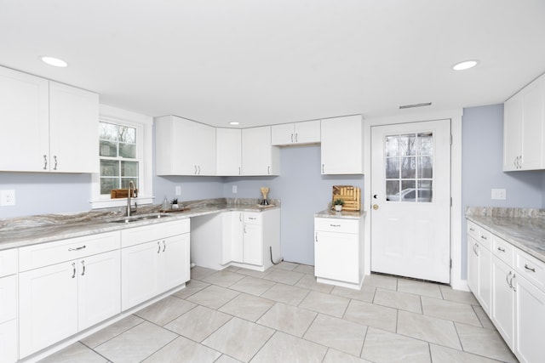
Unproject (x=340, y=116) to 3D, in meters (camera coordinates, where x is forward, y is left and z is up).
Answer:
(3.30, -0.88, 0.85)

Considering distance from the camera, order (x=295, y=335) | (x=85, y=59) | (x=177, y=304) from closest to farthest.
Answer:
(x=85, y=59), (x=295, y=335), (x=177, y=304)

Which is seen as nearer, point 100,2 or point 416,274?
point 100,2

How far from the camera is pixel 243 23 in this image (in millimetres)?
1371

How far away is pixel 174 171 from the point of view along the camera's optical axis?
10.9 feet

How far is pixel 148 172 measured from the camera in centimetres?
333

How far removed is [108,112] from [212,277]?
2.37 m

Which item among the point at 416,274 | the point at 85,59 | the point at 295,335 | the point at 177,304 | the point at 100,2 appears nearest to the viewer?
the point at 100,2

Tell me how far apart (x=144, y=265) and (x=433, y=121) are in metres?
3.67

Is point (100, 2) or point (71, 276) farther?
point (71, 276)

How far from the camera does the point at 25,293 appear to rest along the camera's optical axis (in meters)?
1.75

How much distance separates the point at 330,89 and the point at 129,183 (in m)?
2.53

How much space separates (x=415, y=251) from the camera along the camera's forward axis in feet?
10.7

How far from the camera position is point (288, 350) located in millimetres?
1965

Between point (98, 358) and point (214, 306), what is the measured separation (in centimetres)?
102

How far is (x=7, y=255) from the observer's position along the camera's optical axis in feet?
5.47

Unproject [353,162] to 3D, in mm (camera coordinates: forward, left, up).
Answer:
(3268, -1040, 239)

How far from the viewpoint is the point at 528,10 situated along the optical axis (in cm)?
125

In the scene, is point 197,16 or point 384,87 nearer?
point 197,16

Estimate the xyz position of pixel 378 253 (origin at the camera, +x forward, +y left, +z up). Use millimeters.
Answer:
(3473, -1440, -983)

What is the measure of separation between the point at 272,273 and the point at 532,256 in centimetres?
272

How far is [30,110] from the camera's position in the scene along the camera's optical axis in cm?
203

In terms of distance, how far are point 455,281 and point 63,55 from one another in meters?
4.31
